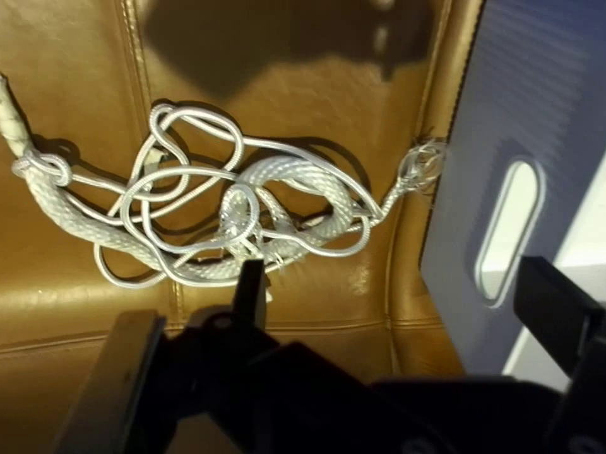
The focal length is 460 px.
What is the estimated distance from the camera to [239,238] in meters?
0.40

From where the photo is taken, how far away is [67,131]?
34.8cm

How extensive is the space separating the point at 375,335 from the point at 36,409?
30.8cm

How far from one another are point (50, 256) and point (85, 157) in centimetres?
10.1

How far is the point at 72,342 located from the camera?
43.4cm

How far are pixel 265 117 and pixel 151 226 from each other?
13.6 cm

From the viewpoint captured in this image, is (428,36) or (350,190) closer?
(428,36)

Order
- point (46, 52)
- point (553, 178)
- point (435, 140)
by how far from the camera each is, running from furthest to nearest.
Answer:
point (435, 140), point (46, 52), point (553, 178)

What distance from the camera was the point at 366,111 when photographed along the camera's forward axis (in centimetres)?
36.0

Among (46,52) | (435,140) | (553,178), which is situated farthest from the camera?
(435,140)

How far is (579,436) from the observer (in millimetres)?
74

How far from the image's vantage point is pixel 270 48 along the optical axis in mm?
330

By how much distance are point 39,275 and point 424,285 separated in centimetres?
34.9

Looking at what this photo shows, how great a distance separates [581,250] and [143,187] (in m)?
0.43

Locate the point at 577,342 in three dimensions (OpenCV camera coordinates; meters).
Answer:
(0.074, 0.031, 0.124)

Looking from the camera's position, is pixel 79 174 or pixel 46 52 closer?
pixel 46 52

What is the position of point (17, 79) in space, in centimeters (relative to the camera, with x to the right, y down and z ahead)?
(-19.7, -10.2, 32.4)

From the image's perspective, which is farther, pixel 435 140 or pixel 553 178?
pixel 435 140

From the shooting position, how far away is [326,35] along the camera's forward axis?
0.33 m

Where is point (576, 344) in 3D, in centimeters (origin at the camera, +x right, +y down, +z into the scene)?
(7.4, 3.2, 12.4)

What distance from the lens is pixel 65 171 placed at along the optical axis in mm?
347

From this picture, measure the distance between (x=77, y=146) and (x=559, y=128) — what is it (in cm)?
32.6

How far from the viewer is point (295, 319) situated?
46.0 cm
